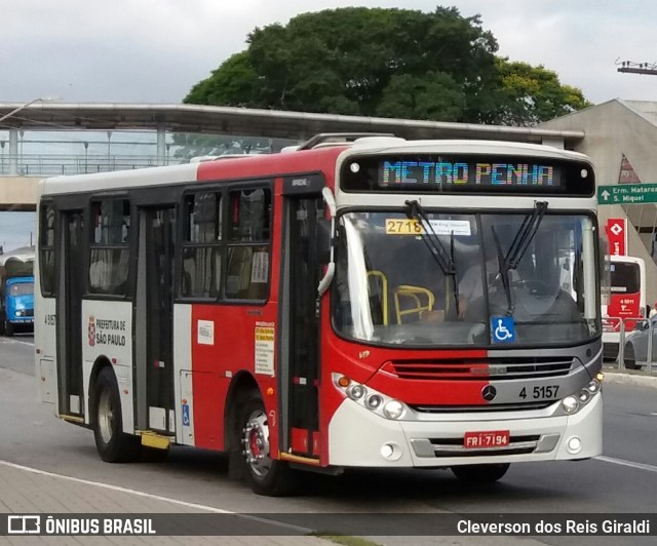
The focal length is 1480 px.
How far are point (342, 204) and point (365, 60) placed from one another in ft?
225

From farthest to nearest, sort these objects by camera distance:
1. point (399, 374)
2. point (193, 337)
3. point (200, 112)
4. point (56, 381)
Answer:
1. point (200, 112)
2. point (56, 381)
3. point (193, 337)
4. point (399, 374)

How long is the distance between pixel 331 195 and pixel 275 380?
1.63 metres

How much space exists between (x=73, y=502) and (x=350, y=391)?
2.21 meters

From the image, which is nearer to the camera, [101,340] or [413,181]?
[413,181]

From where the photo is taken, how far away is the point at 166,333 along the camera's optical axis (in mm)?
14117

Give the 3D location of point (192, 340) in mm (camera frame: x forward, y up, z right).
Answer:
(13484, -614, -1241)

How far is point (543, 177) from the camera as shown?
39.1ft

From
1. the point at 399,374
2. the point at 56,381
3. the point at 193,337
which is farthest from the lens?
the point at 56,381

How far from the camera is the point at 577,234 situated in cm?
1202

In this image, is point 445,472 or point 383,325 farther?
point 445,472

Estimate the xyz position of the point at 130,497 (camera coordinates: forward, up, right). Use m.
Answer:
(11.31, -1.72, -1.51)

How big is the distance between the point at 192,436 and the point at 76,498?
94.3 inches

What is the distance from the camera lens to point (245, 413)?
12.6 m

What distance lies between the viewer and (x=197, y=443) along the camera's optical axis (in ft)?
43.9

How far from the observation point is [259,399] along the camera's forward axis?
40.4ft

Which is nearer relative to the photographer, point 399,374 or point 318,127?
point 399,374

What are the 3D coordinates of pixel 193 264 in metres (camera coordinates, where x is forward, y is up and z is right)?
(13.53, 0.08, -1.24)

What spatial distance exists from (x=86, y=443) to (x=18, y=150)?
2117 inches

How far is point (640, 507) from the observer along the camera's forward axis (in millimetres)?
11422

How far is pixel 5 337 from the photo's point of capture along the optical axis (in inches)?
2251

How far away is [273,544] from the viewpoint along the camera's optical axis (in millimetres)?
9031

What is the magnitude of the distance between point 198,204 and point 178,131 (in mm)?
57678
